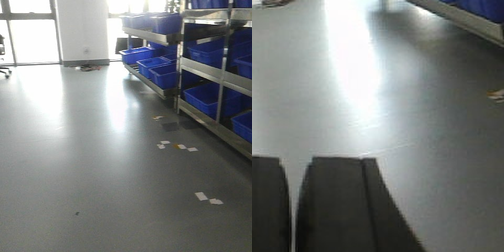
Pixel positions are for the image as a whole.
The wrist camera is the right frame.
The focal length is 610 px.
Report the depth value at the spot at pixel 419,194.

approx. 1.90 metres

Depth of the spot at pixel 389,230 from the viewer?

approx. 0.10 metres

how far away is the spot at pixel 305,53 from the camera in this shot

approx. 3.25 metres

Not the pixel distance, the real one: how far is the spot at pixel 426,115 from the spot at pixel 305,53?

approx. 1.07 metres

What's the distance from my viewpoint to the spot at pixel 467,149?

approx. 2.13 metres

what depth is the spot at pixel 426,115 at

approx. 2.40 metres

